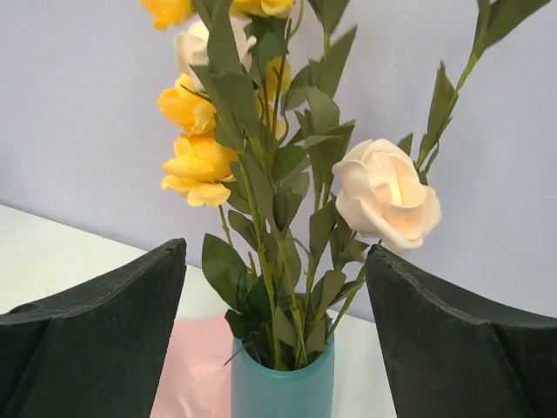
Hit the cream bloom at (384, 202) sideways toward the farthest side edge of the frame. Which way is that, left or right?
left

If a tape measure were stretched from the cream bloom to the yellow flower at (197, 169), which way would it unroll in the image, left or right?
left

